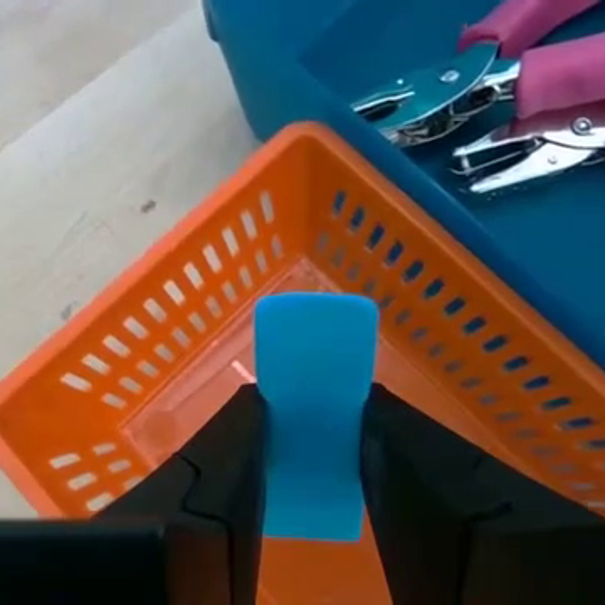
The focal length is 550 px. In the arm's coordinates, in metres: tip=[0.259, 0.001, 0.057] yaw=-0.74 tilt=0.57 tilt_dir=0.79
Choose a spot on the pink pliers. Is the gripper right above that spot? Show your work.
Pink pliers: pixel (575, 128)
Where the gripper would land: (306, 403)
Error right in the image ≈ 0.101 m
Error up in the image ≈ 0.095 m
Image right, in the arm's axes = (cos(yaw), sin(yaw)) = (cos(-0.74), sin(-0.74)) = (0.738, -0.674)
Image up, in the arm's axes = (-sin(yaw), cos(yaw)) = (0.674, 0.738)
Move = error right * image right + error up * image up = 0.101 * (0.738, -0.674) + 0.095 * (0.674, 0.738) = (0.139, 0.002) m
Goal = tip + move = (0.259, 0.001) + (0.139, 0.002) = (0.398, 0.003) m
Length of the move = sqrt(0.139^2 + 0.002^2) = 0.139 m
Lined up (within 0.02 m)? 0.139 >= 0.02, so no
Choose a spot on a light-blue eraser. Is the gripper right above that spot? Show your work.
Light-blue eraser: pixel (313, 326)
Where the gripper would land: (306, 403)
Error right in the image ≈ -0.001 m
Error up in the image ≈ 0.011 m
Image right, in the arm's axes = (cos(yaw), sin(yaw)) = (cos(-0.74), sin(-0.74)) = (0.738, -0.674)
Image up, in the arm's axes = (-sin(yaw), cos(yaw)) = (0.674, 0.738)
Move = error right * image right + error up * image up = -0.001 * (0.738, -0.674) + 0.011 * (0.674, 0.738) = (0.007, 0.009) m
Goal = tip + move = (0.259, 0.001) + (0.007, 0.009) = (0.266, 0.010) m
Length of the move = sqrt(0.007^2 + 0.009^2) = 0.011 m
Lined up (within 0.02 m)? 0.011 < 0.02, so yes
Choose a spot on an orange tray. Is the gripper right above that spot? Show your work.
Orange tray: pixel (310, 226)
Where the gripper would land: (306, 403)
Error right in the image ≈ 0.008 m
Error up in the image ≈ 0.056 m
Image right, in the arm's axes = (cos(yaw), sin(yaw)) = (cos(-0.74), sin(-0.74)) = (0.738, -0.674)
Image up, in the arm's axes = (-sin(yaw), cos(yaw)) = (0.674, 0.738)
Move = error right * image right + error up * image up = 0.008 * (0.738, -0.674) + 0.056 * (0.674, 0.738) = (0.044, 0.036) m
Goal = tip + move = (0.259, 0.001) + (0.044, 0.036) = (0.303, 0.037) m
Length of the move = sqrt(0.044^2 + 0.036^2) = 0.057 m
Lined up (within 0.02 m)? 0.057 >= 0.02, so no
